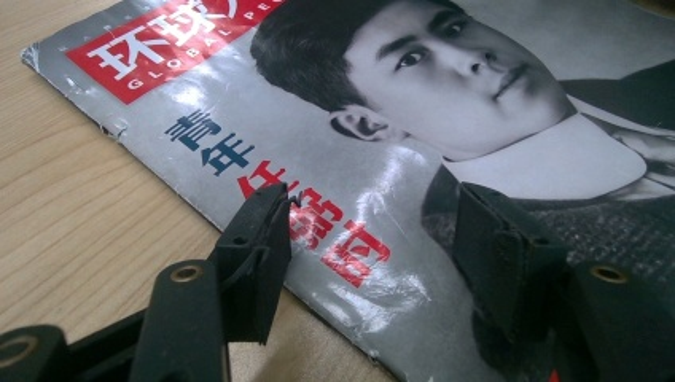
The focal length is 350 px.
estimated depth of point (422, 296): 0.098 metres
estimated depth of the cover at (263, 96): 0.141 metres
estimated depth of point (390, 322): 0.094 metres
